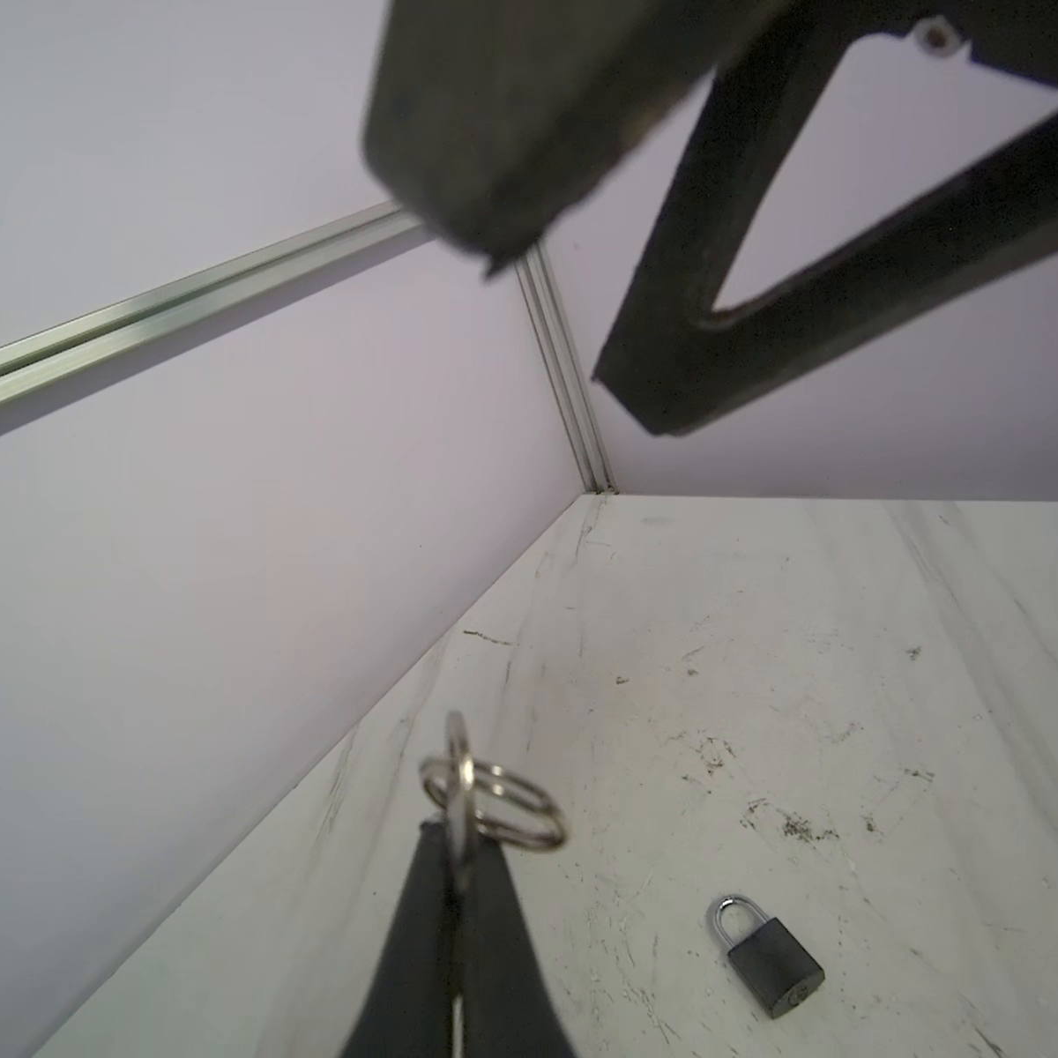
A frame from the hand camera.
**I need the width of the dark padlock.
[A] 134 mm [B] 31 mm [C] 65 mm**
[B] 31 mm

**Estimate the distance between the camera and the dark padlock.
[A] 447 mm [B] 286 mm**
[B] 286 mm

